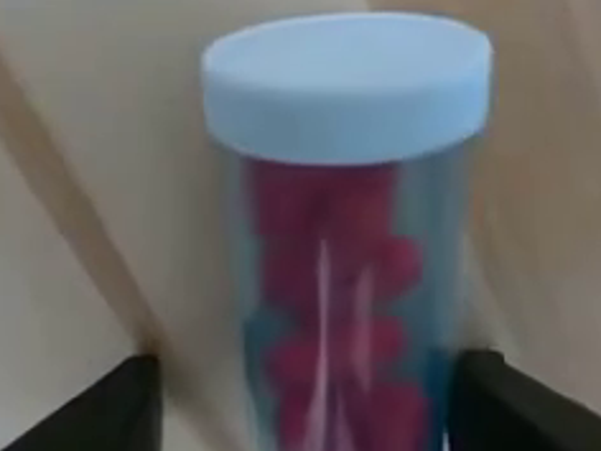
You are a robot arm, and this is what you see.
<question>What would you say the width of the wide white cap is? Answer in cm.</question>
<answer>around 2.7 centimeters</answer>
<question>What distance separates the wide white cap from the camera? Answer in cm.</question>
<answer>around 7.3 centimeters</answer>
